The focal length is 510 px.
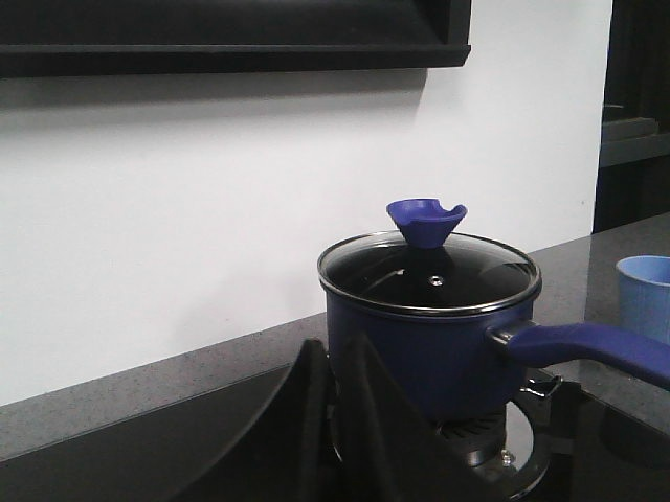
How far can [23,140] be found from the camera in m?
0.465

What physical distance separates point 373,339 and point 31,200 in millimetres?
349

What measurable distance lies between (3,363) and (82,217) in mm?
158

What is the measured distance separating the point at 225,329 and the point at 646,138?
1468mm

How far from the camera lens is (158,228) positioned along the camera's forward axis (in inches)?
21.33

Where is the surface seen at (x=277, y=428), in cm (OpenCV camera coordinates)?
(-0.8, 2.9, 7.5)

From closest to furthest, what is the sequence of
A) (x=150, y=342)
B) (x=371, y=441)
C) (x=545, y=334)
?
(x=371, y=441), (x=545, y=334), (x=150, y=342)

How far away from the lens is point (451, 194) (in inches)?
29.30

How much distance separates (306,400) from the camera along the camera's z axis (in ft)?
0.277

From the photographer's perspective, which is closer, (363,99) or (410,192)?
(363,99)

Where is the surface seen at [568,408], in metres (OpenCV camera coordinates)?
(0.207, 0.160, 0.459)

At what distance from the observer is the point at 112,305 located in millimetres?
535

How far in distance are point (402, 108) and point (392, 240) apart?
287mm

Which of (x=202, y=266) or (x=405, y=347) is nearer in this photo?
(x=405, y=347)

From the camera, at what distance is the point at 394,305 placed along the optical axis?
33.7cm

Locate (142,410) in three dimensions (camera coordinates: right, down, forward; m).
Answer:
(-0.181, 0.171, 0.485)

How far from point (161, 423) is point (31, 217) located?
226 mm

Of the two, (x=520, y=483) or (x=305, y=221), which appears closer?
(x=520, y=483)

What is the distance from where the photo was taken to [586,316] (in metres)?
0.633

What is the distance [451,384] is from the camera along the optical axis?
34.1 cm

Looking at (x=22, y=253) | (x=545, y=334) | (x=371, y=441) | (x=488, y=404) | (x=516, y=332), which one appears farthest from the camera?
(x=22, y=253)

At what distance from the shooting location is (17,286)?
1.605 feet

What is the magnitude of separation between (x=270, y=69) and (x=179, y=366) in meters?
0.324
